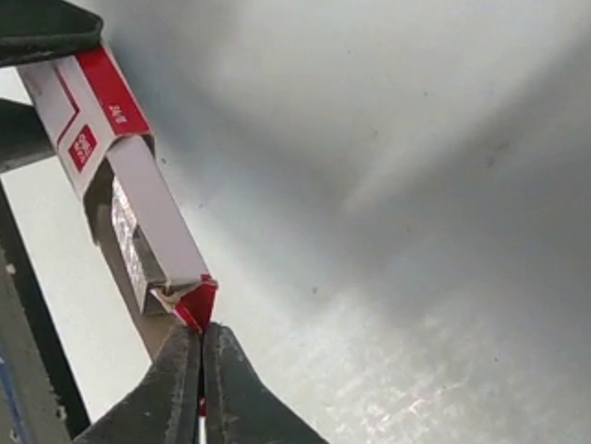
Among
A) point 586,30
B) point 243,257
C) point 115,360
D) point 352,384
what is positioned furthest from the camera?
point 115,360

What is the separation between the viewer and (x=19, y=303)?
1.094 feet

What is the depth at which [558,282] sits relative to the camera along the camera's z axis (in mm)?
125

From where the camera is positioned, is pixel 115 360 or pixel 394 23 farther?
pixel 115 360

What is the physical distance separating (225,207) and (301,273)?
0.033 meters

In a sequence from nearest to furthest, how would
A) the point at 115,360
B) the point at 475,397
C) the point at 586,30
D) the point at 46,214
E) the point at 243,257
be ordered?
the point at 586,30 → the point at 475,397 → the point at 243,257 → the point at 115,360 → the point at 46,214

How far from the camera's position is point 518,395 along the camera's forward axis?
0.133 m

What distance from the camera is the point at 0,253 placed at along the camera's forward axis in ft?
1.135

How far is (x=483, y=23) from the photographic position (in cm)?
13.0

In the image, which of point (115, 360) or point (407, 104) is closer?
point (407, 104)

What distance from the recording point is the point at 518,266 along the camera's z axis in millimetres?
130

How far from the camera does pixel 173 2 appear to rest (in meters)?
0.202

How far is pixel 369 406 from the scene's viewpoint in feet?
0.533

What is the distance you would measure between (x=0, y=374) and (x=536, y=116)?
0.326 m

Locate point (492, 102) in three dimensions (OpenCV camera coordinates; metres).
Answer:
(0.034, -0.021, 0.130)

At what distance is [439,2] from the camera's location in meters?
0.136

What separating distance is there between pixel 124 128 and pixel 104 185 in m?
0.016

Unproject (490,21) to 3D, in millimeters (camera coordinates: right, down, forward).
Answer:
(33, -34, 128)

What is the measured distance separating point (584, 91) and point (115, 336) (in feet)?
0.630

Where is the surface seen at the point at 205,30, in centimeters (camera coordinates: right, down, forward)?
(-2.4, -5.1, 19.2)

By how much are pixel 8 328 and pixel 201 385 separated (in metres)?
0.276

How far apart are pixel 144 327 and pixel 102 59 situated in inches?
3.28

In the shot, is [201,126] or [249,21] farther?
[201,126]
